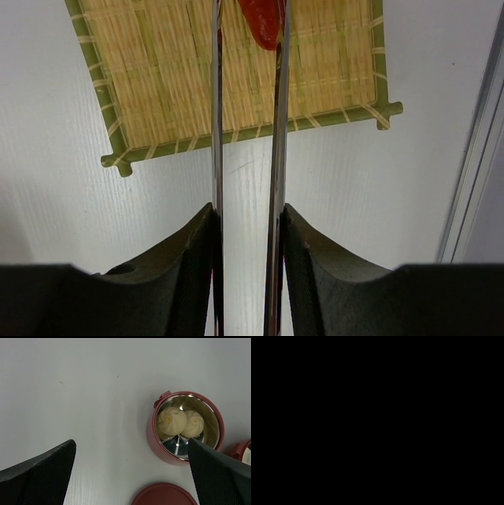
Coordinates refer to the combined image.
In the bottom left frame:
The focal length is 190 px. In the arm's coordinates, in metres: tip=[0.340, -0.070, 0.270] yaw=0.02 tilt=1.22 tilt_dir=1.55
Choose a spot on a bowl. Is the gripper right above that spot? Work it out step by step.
Bowl: at (152, 438)
Going straight down, the gripper lands at: (117, 470)
Offset right in the picture: about 0.064 m
Offset up in the picture: about 0.056 m
Picture right, in the arm's axes = (cos(yaw), sin(yaw)) = (cos(0.02), sin(0.02)) = (1.000, 0.020)
Picture up, in the arm's axes = (-sin(yaw), cos(yaw)) = (-0.020, 1.000)
Move = offset right * picture right + offset up * picture up = 0.064 * (1.000, 0.020) + 0.056 * (-0.020, 1.000) = (0.063, 0.057) m
Target = tip + move = (0.340, -0.070) + (0.063, 0.057) = (0.403, -0.013) m
Distance to move = sqrt(0.063^2 + 0.057^2) = 0.085 m
Lined up (within 0.02 m)? 0.085 >= 0.02, so no
